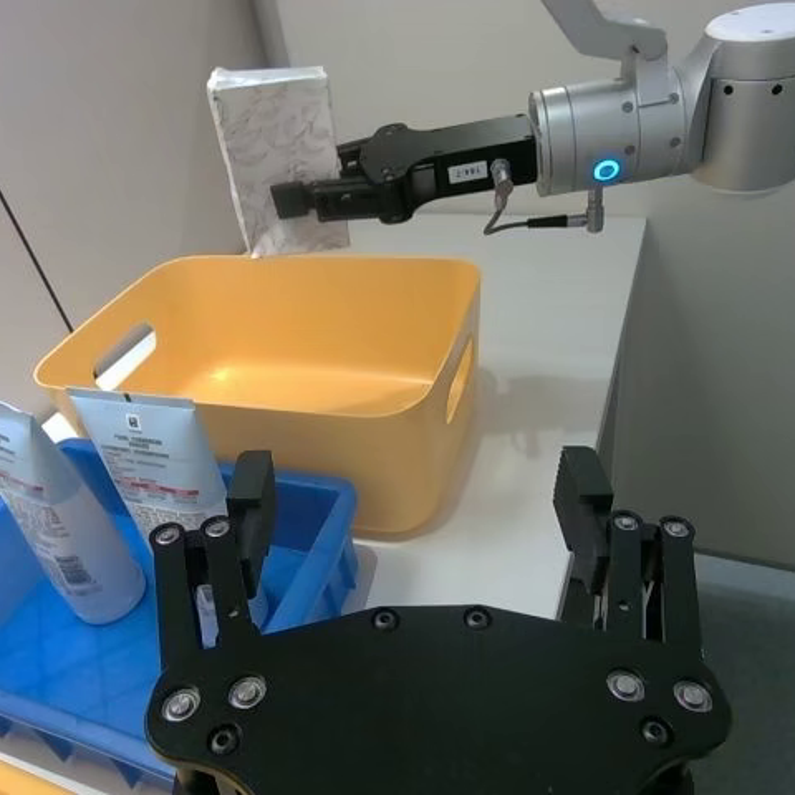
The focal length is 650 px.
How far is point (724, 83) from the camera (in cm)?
32.4
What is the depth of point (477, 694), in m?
0.105
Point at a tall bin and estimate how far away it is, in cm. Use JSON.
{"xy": [279, 355], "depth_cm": 59.5}
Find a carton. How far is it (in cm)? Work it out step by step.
Location: (275, 133)
Opposite edges: (228, 167), (334, 150)
Apparent size = √((334 − 228)² + (167 − 150)²) = 107 px
Physical size ≈ 5.9 cm
Distance from the camera = focal length × physical size ÷ apparent size = 650 × 5.9 ÷ 107 = 35.8 cm
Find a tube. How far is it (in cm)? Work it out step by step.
Location: (32, 481)
Opposite edges: (12, 512), (76, 471)
Apparent size = √((76 − 12)² + (512 − 471)²) = 76 px
Physical size ≈ 4.3 cm
Distance from the camera = focal length × physical size ÷ apparent size = 650 × 4.3 ÷ 76 = 36.8 cm
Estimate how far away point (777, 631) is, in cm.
113.1
